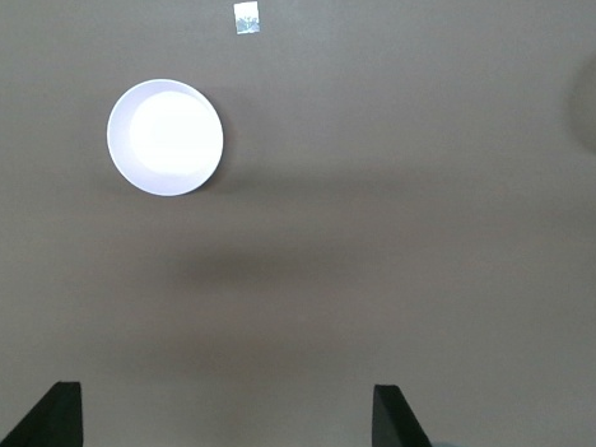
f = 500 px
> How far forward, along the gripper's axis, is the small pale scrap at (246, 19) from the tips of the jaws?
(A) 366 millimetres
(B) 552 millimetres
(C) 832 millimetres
(A) 366 millimetres
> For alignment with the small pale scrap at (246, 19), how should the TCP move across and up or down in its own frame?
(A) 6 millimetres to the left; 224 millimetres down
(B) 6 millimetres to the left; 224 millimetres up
(B) 6 millimetres to the left; 224 millimetres up
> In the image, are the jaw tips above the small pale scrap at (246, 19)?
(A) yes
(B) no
(B) no
